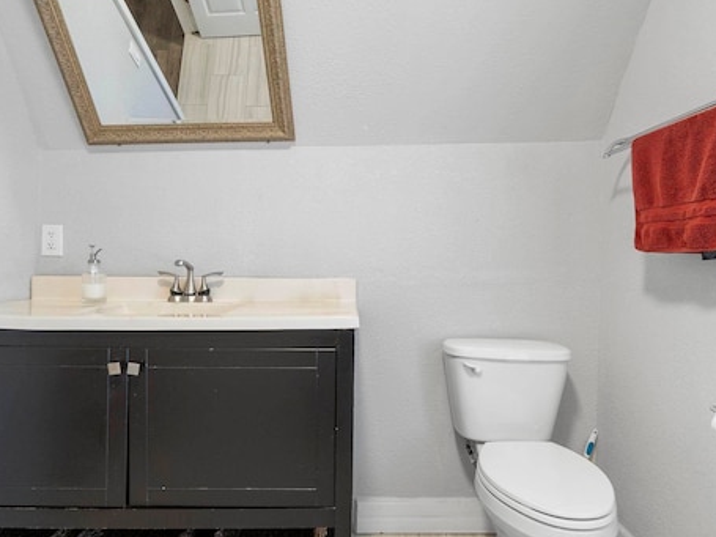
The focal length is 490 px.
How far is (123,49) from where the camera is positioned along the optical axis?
1.61 metres

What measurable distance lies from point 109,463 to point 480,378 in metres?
1.08

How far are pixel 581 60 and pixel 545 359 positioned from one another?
0.99m

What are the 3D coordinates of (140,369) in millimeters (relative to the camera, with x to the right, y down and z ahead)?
(-554, 257, 1240)

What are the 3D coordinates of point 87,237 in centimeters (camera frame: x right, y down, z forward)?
(-98, -11, 177)

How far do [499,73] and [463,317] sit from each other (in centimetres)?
85

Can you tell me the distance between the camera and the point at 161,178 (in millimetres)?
1764

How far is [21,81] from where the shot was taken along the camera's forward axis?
1.67m

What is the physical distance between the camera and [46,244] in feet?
5.78

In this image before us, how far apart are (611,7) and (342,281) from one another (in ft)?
3.99

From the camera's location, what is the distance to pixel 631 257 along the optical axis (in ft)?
5.18

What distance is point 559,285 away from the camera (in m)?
1.77

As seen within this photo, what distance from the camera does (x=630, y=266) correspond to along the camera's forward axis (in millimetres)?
1588

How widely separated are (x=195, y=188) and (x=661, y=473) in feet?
5.73

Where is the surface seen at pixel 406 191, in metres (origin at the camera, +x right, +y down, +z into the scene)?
(0.18, -0.28, 1.77)

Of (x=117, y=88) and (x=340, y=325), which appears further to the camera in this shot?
(x=117, y=88)

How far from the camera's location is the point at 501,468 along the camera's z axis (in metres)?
1.28

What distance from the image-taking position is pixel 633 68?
1587mm

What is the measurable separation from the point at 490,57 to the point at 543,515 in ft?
4.42

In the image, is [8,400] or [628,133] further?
[628,133]

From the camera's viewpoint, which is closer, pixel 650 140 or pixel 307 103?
pixel 650 140
